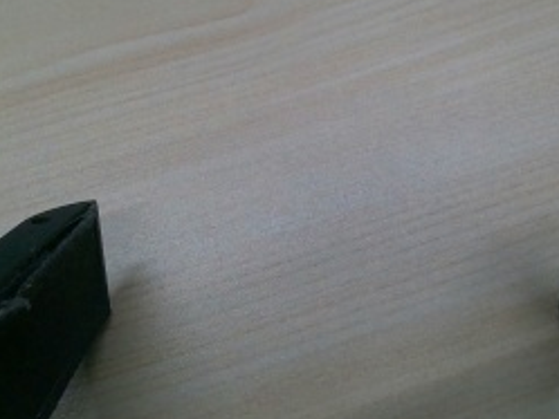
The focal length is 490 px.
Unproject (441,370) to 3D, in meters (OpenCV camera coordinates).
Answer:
(0.032, 0.032, 0.097)

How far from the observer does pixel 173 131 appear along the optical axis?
12.1 cm

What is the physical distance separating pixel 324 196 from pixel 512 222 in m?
0.04

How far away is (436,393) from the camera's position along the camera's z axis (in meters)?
0.10

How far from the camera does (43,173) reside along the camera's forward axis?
4.63 inches

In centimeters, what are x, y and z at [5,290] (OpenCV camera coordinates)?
(-3.6, 1.1, 6.5)

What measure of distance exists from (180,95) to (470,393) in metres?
0.10

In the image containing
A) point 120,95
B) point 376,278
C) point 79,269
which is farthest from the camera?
point 120,95

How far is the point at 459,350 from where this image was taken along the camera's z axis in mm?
98

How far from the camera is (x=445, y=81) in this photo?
0.407ft

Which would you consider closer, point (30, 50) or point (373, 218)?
point (373, 218)

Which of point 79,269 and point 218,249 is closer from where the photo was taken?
point 79,269

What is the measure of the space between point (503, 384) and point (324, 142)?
6.5 cm

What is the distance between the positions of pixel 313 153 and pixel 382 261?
3.1cm

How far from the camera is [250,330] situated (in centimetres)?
10.1

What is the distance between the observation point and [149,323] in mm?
102

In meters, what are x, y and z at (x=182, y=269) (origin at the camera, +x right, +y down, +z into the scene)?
(-0.021, 0.013, 0.107)

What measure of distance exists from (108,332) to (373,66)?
9.1 centimetres

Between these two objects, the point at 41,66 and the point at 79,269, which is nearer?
the point at 79,269

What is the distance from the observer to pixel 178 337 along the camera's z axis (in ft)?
0.33

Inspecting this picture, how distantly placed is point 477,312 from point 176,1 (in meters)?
0.11

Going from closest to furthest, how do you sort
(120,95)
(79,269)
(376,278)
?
(79,269) → (376,278) → (120,95)

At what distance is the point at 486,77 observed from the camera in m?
0.12
